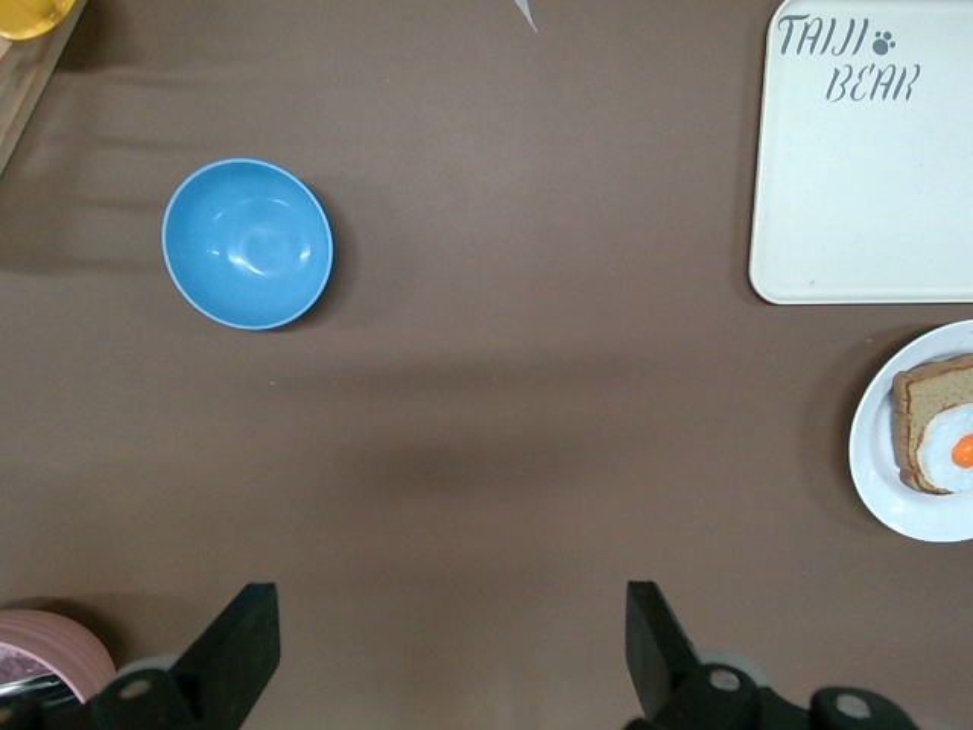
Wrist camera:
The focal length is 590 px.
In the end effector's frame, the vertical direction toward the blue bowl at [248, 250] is up.
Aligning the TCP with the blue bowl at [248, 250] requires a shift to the left.
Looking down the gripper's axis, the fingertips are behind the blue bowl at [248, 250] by 0.36 m.
